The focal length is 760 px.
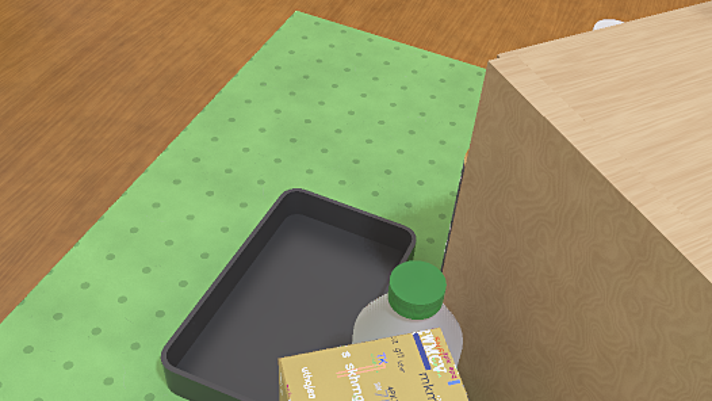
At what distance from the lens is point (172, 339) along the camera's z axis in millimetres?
518

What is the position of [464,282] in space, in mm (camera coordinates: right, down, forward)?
(68, 51, 468)

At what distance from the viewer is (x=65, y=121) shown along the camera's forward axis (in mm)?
1793

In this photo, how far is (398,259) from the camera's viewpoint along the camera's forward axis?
61.5 cm

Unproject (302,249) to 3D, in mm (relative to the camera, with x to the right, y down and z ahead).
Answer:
(-43, 40, 616)

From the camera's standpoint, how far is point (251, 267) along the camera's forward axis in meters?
0.60

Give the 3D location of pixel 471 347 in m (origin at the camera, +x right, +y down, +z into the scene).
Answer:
(0.075, 0.095, 0.485)

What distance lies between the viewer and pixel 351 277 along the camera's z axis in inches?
23.58

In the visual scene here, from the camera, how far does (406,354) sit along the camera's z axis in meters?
0.32

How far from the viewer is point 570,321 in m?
0.38

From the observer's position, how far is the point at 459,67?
818 mm

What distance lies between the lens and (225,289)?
1.869ft
